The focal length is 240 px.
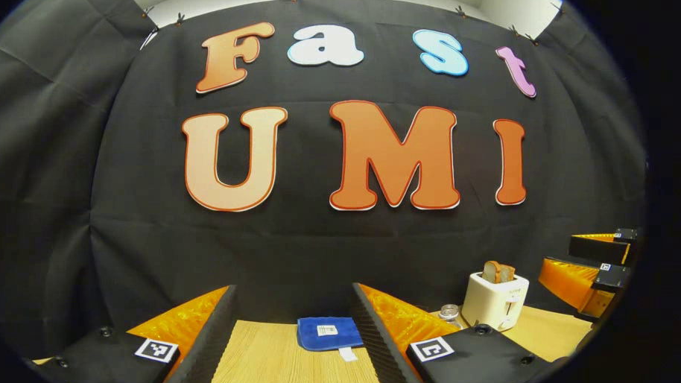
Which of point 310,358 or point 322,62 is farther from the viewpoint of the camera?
point 322,62

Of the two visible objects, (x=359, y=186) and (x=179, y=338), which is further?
(x=359, y=186)

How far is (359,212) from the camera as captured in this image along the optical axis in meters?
0.579

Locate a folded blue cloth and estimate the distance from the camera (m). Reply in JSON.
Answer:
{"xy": [328, 332], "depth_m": 0.508}

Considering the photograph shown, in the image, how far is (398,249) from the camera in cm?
58.4

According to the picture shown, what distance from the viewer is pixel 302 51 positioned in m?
0.585

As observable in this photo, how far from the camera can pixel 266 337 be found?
49.7cm

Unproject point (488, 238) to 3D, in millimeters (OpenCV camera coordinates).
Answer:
(429, 148, 572)

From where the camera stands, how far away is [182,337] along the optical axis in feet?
0.224

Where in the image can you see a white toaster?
(494,299)

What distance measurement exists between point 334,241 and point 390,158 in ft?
0.876

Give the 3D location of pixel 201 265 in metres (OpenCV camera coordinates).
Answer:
(-0.359, 0.230, 0.527)

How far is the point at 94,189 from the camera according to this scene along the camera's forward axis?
422 millimetres

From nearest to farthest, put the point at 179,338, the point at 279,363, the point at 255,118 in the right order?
the point at 179,338 < the point at 279,363 < the point at 255,118

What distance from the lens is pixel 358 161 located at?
57.2 centimetres

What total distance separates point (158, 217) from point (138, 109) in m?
0.393

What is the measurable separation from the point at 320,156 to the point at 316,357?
554mm

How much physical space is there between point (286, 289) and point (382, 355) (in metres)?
0.551

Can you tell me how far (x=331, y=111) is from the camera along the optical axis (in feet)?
1.872
